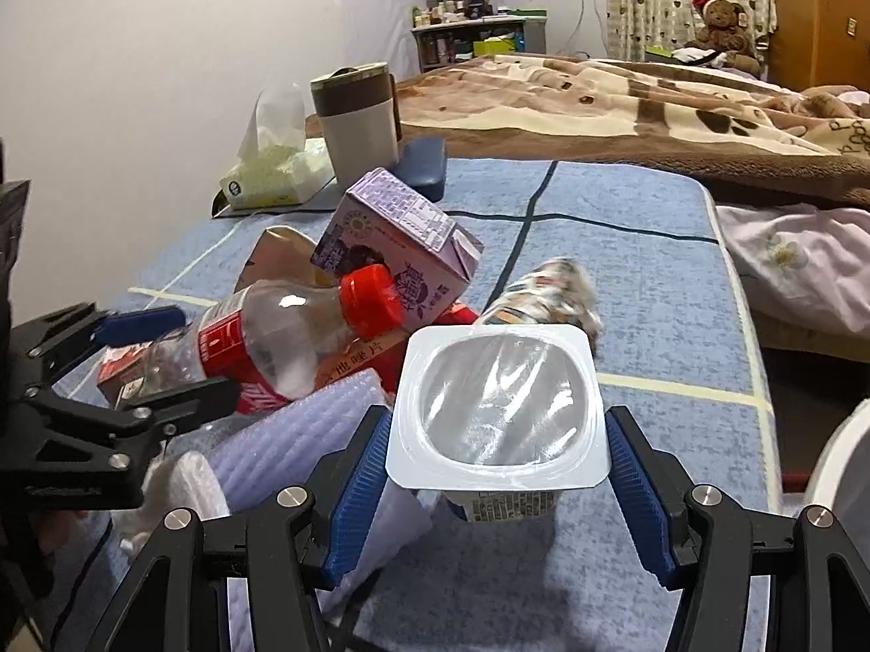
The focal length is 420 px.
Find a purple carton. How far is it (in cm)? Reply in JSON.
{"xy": [381, 223], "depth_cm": 17.9}
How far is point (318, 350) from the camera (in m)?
0.165
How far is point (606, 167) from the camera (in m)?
0.415
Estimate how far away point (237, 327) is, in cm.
15.2
